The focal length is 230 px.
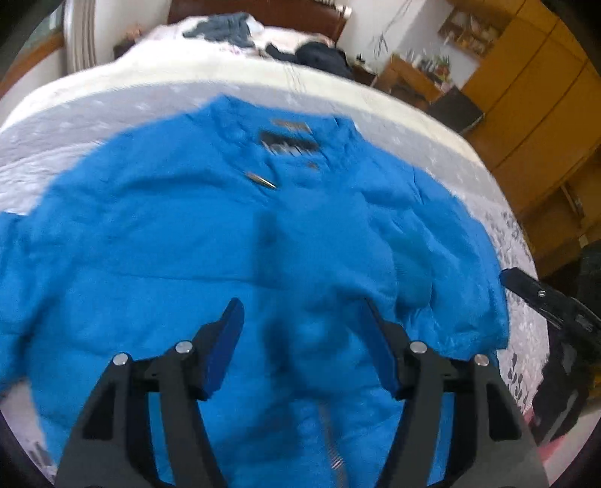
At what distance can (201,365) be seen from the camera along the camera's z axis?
68mm

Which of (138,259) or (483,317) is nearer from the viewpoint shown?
(138,259)

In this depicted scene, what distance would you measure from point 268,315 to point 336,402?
3.13 inches

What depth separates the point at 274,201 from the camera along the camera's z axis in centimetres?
19.5

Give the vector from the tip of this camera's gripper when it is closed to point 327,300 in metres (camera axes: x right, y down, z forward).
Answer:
(0.017, 0.000, 0.023)

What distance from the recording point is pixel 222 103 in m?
0.213

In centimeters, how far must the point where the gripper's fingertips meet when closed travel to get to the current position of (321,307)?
2.6

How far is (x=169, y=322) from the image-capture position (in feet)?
0.417

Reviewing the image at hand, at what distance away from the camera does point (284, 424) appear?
0.117 meters

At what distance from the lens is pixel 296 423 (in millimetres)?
120

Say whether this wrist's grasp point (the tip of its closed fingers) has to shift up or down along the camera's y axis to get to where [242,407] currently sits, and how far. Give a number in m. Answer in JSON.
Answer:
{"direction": "down", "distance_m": 0.064}

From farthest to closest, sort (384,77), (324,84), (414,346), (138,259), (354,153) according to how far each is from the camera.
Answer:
1. (384,77)
2. (324,84)
3. (354,153)
4. (138,259)
5. (414,346)

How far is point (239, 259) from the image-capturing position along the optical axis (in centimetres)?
16.4

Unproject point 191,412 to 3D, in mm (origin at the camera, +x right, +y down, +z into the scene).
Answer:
(-31, 45, 46)

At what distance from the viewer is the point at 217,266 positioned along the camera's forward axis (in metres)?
0.157

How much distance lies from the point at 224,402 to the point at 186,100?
347 millimetres

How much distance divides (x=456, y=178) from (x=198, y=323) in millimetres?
514

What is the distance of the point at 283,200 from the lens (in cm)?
19.5

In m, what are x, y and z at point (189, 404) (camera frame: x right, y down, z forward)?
(-0.032, 0.045, 0.049)

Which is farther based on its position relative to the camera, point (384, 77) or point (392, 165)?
point (384, 77)

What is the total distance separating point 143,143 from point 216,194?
0.333 feet

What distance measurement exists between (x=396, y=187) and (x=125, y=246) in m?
0.276

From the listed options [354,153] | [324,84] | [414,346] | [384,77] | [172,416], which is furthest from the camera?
[384,77]

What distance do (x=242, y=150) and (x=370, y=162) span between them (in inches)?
5.77

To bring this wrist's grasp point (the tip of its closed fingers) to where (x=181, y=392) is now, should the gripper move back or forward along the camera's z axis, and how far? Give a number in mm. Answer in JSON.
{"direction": "back", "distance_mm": 78}

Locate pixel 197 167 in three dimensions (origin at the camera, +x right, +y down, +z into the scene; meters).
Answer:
(-0.093, -0.071, 0.180)

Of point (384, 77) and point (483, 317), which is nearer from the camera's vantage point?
point (483, 317)
